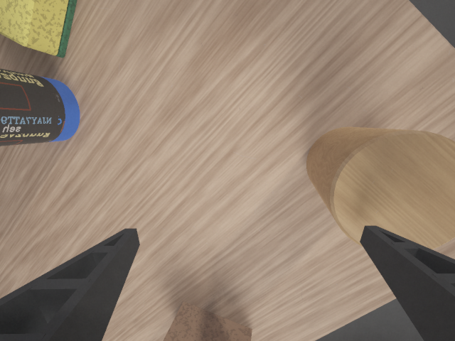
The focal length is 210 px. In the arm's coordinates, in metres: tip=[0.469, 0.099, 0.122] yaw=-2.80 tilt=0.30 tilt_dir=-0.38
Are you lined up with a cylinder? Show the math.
Cylinder: pixel (387, 182)
Where the gripper would land: (263, 177)
Error right in the picture: about 0.054 m
Error up in the picture: about 0.019 m (measured in the arm's xy plane; from this camera angle, the point appears below the landing spot)
Picture right, in the arm's axes = (cos(yaw), sin(yaw)) = (cos(-2.80), sin(-2.80)) = (-0.942, -0.335)
Picture up, in the arm's axes = (-sin(yaw), cos(yaw)) = (0.335, -0.942)
Move = error right * picture right + error up * picture up = 0.054 * (-0.942, -0.335) + 0.019 * (0.335, -0.942) = (-0.045, -0.036) m
Target = tip + move = (0.469, 0.099) + (-0.045, -0.036) = (0.424, 0.063) m
Distance to move = sqrt((-0.045)^2 + (-0.036)^2) = 0.058 m
Lined up (within 0.02 m)? 0.058 >= 0.02, so no
